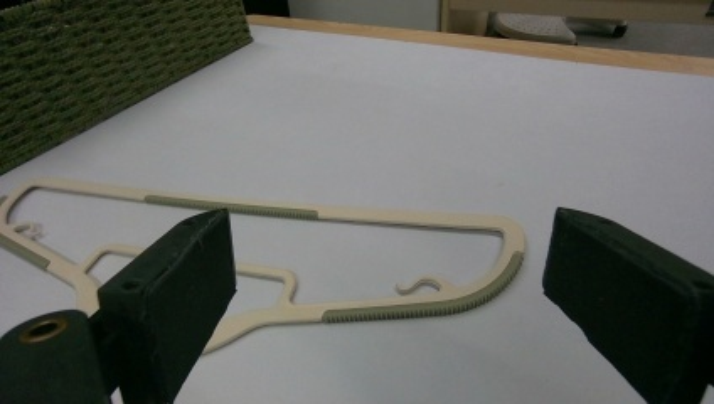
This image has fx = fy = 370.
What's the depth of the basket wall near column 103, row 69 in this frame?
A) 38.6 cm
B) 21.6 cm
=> A
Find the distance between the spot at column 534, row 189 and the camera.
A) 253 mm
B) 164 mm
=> A
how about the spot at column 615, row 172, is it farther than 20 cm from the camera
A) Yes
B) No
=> A
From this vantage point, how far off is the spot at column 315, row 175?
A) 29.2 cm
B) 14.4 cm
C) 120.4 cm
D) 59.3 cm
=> A
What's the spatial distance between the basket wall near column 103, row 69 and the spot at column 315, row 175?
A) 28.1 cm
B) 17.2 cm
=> A
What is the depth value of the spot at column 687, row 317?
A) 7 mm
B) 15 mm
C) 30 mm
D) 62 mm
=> D
